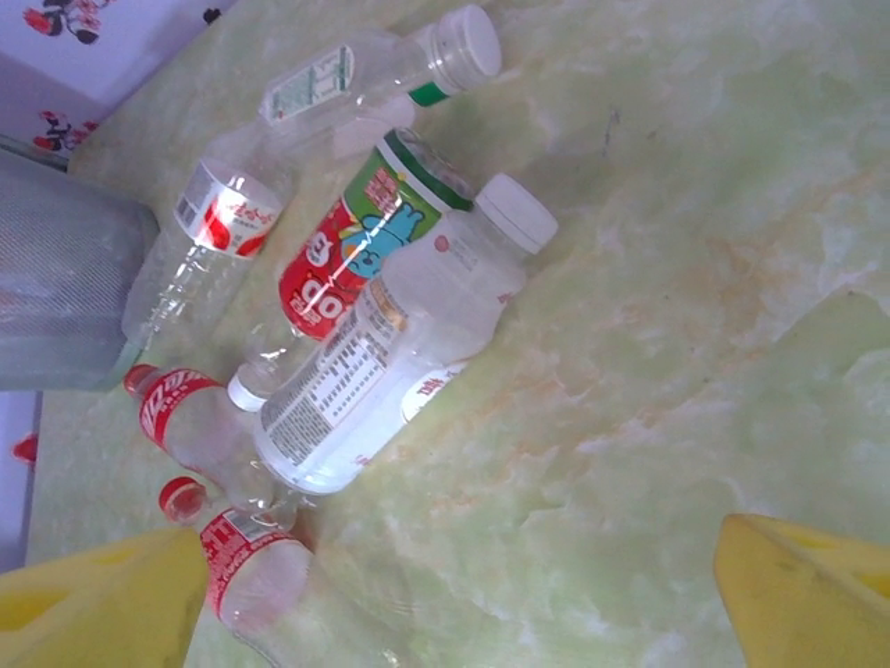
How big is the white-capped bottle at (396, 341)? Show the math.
Actual span ~ 19.8 cm
Edges: (270, 469), (537, 201)
Apparent span = sqrt((537 - 270)**2 + (469 - 201)**2) = 378 px
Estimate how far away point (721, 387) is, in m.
0.23
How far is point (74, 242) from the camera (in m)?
0.48
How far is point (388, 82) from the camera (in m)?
0.31
